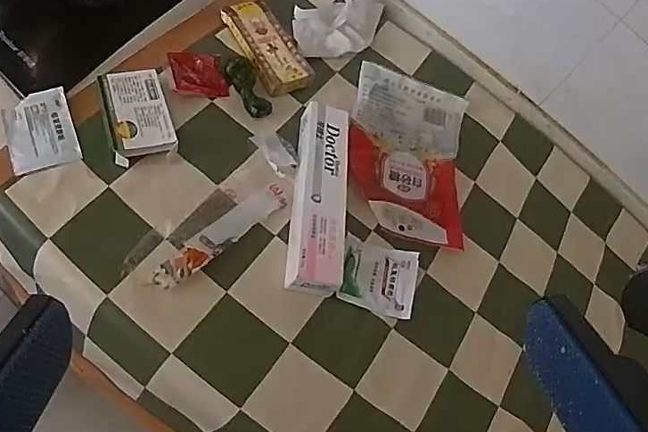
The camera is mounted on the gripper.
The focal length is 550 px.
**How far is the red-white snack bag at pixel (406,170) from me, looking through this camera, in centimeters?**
64.2cm.

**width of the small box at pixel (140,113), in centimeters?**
6.7cm.

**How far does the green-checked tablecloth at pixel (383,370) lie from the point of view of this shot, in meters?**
0.502m.

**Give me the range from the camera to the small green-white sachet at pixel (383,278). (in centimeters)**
55.7cm.

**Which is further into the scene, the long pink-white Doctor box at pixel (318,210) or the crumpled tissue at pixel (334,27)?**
The crumpled tissue.

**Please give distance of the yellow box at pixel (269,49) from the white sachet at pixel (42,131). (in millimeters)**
291mm.

